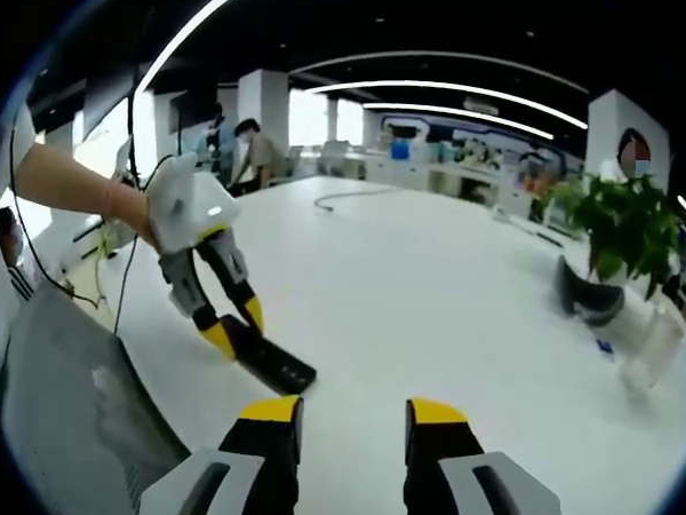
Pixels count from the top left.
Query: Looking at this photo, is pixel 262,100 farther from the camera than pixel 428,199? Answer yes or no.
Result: yes
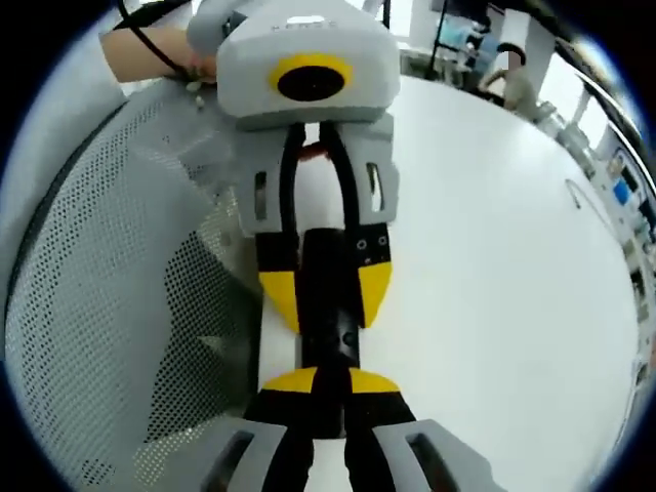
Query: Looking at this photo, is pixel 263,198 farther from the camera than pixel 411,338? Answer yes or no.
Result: no
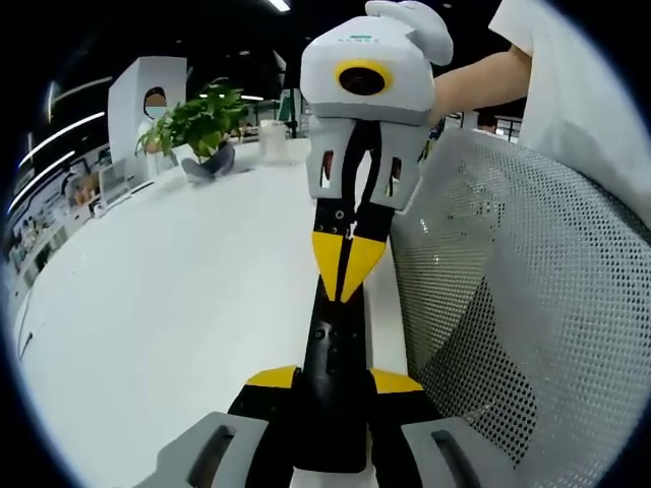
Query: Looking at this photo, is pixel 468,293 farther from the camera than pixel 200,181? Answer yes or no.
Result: no
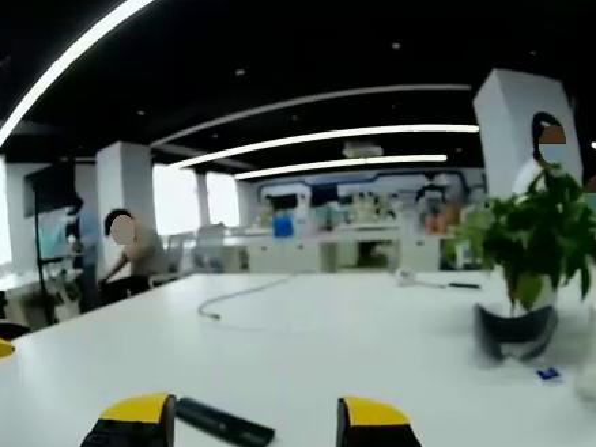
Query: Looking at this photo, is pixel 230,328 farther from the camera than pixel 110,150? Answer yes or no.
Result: no
